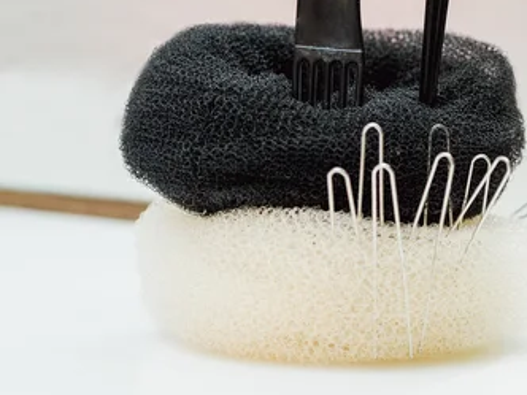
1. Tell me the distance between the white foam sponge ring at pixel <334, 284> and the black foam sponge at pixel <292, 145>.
~1.7 inches
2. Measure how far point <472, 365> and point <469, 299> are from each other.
~0.9 inches
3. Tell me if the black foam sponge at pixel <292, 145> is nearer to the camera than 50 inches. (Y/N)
Y
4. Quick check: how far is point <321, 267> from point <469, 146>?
~2.2 inches
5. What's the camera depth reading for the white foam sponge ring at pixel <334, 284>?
~23.3 inches
